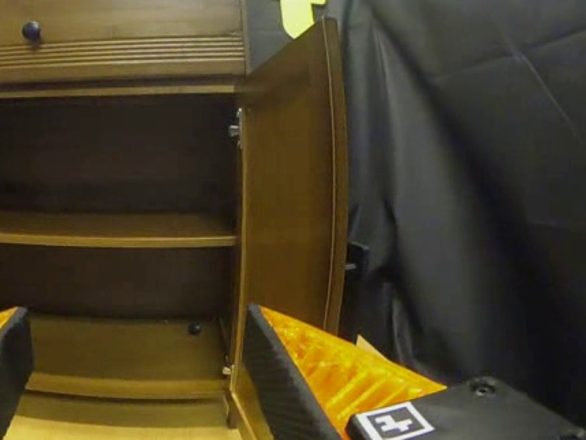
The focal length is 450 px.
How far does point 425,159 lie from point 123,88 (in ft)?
2.992

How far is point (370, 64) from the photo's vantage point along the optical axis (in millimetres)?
1407

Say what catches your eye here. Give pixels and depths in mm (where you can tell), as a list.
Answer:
- dark knob (32, 30): 436 mm
- inner shelf (66, 228)

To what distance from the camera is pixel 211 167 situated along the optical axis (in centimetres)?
98.3

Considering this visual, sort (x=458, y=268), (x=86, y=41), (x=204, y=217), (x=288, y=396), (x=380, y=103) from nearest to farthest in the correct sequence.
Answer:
(x=288, y=396) → (x=86, y=41) → (x=204, y=217) → (x=458, y=268) → (x=380, y=103)

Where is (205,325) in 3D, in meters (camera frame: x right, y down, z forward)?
(-0.179, 0.273, 0.959)

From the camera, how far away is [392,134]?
131.8 cm

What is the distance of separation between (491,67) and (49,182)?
1.061m

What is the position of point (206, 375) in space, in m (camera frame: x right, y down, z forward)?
(-0.128, 0.315, 0.735)

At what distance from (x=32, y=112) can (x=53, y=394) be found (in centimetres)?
67.7

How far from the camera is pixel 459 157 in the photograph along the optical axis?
42.63 inches

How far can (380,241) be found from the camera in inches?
54.63

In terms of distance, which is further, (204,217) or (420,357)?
(420,357)

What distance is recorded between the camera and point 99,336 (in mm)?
829

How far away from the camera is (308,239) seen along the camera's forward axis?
0.358 meters

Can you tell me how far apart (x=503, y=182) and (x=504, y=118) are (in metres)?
0.158

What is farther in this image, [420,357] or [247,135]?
[420,357]

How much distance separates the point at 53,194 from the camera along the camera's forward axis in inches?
34.18
